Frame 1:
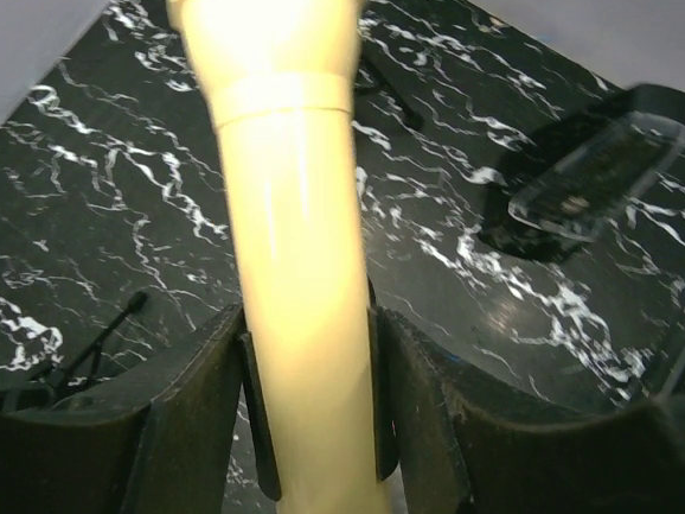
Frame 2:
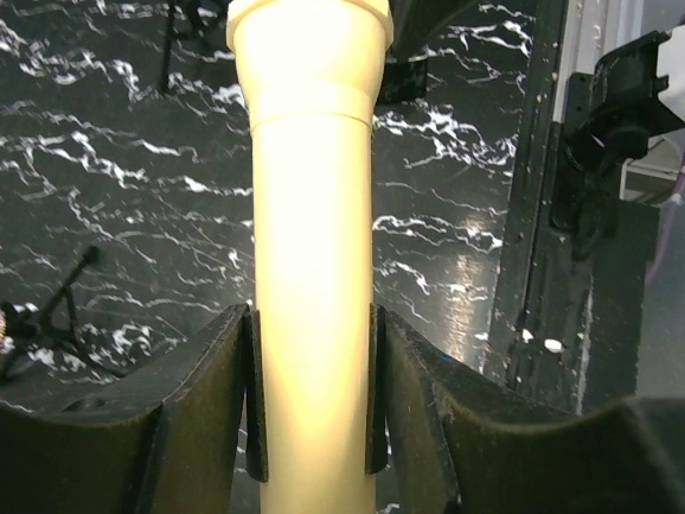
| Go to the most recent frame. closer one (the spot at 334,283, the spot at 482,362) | The spot at 334,283. |
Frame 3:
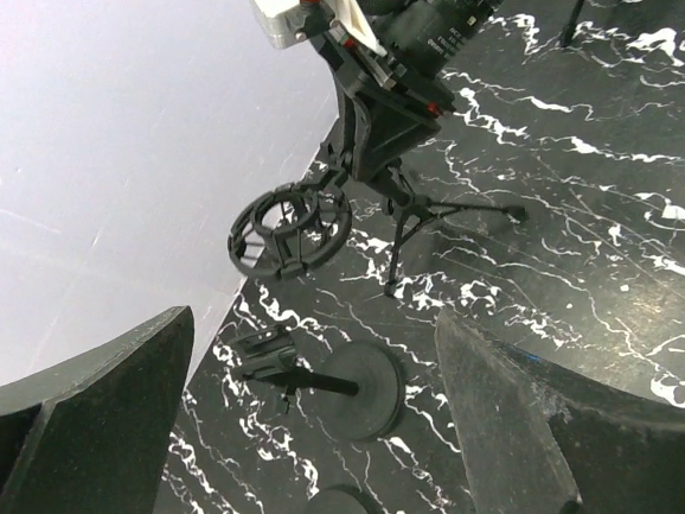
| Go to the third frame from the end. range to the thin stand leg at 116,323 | 42.7cm. |
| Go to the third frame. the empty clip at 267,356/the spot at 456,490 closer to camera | The empty clip at 267,356. |
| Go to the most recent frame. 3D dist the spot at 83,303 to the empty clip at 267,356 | 31.7cm. |
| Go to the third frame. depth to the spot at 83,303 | 56.0cm. |
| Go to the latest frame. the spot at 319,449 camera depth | 56.1cm. |
